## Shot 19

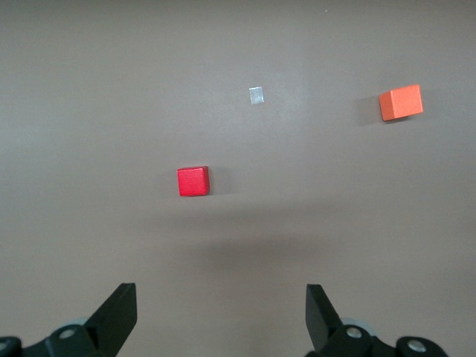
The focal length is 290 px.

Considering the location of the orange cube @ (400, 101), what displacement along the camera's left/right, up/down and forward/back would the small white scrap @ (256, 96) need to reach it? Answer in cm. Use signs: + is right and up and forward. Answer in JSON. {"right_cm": 24.6, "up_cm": -2.4, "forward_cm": -5.4}
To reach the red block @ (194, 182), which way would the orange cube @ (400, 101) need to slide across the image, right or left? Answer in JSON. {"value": "left"}
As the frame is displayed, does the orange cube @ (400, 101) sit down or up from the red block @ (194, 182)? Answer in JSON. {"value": "up"}
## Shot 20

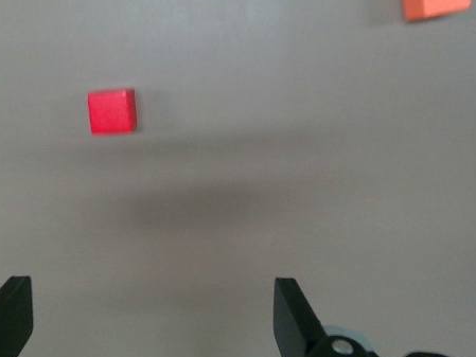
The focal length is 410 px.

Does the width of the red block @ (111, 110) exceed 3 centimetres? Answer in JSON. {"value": true}
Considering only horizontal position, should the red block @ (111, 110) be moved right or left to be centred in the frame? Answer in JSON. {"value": "right"}
